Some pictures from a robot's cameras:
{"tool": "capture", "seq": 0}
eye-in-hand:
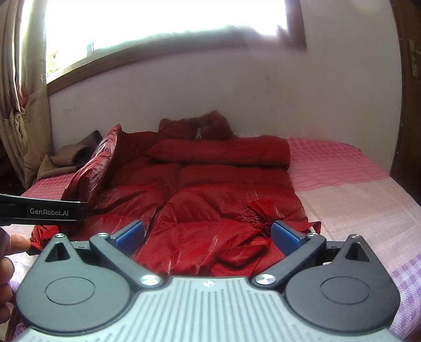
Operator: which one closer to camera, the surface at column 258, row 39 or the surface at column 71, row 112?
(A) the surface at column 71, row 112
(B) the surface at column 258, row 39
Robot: B
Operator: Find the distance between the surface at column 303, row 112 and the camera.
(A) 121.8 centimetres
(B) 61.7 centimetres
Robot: B
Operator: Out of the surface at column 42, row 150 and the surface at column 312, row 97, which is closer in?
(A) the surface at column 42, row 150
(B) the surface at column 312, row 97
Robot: B
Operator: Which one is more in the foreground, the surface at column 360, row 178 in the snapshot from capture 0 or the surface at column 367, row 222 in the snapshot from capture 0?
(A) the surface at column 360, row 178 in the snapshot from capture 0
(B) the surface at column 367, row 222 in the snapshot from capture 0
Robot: B
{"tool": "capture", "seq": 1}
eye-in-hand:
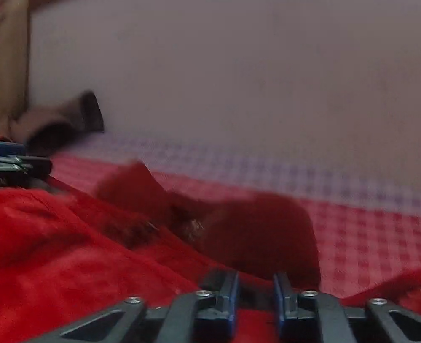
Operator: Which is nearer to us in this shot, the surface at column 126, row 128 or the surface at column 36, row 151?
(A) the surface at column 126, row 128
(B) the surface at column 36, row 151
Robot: B
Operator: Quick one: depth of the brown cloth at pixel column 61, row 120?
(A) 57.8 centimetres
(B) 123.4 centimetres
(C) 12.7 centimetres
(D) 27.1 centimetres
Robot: A
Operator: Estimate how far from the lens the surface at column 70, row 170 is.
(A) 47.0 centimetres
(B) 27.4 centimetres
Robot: A
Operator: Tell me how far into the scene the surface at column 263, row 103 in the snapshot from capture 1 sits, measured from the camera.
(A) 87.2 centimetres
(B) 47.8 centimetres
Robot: B
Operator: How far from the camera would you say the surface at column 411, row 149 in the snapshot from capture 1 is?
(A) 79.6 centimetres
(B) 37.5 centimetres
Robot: B
